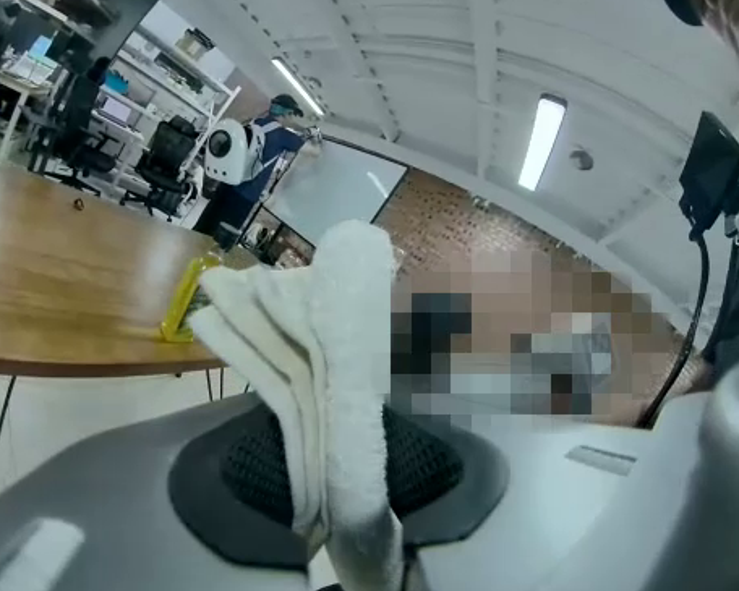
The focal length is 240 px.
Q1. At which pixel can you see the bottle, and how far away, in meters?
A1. <183, 303>, 0.30 meters

